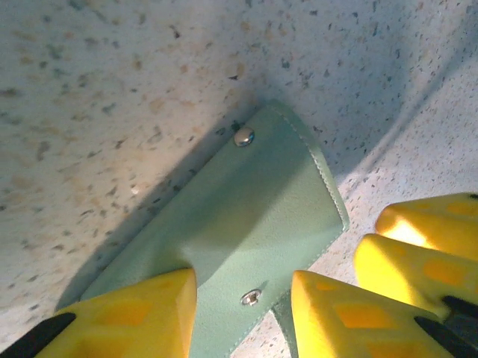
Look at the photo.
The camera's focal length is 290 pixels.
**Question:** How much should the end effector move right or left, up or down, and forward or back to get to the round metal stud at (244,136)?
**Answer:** 0.000 m right, then 0.044 m up, then 0.019 m forward

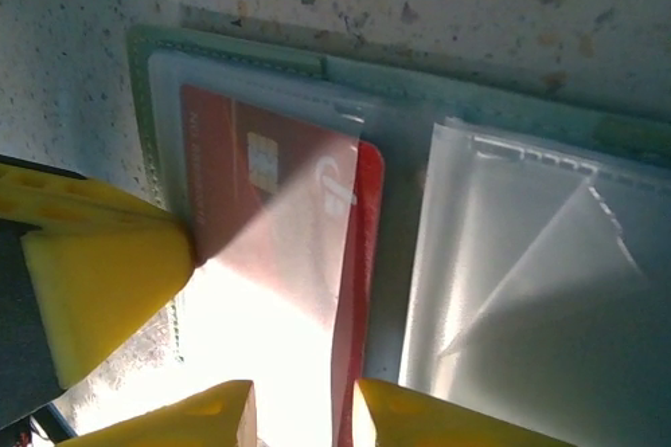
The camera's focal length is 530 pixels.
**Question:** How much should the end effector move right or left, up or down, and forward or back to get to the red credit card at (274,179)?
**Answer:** 0.006 m left, then 0.032 m up, then 0.028 m forward

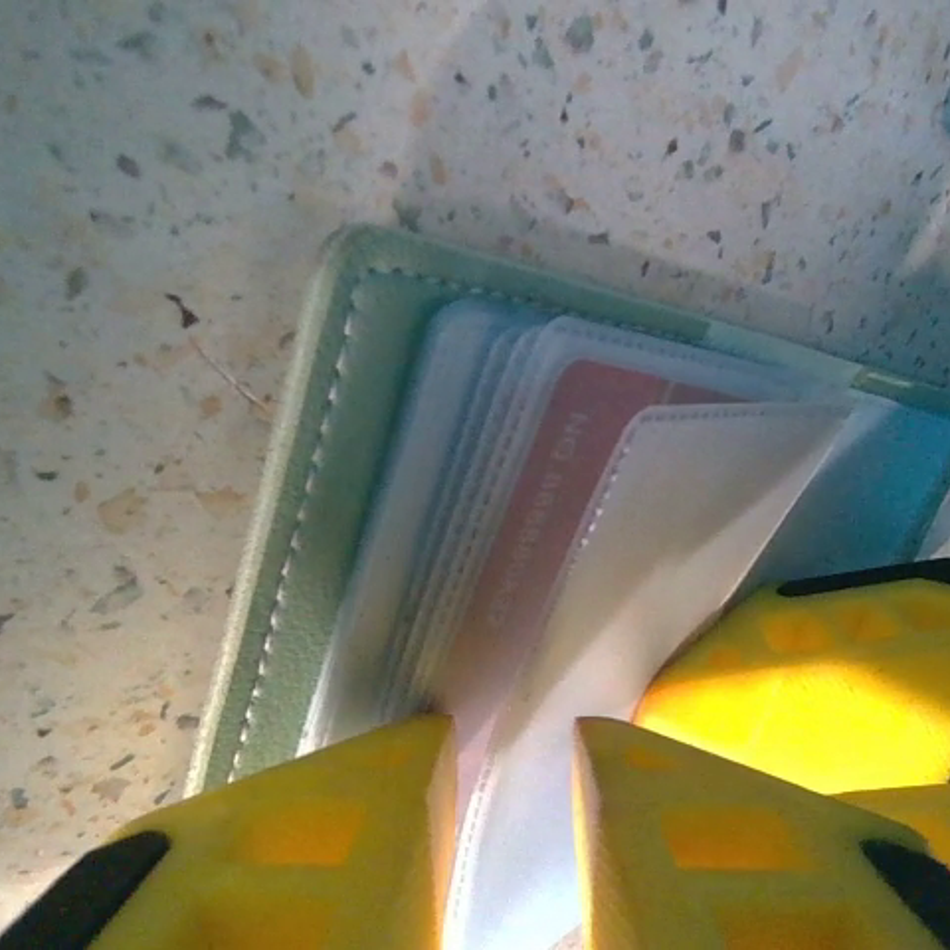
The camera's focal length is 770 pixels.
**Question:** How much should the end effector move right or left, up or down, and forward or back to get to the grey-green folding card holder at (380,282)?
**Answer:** 0.013 m left, then 0.055 m up, then 0.007 m forward

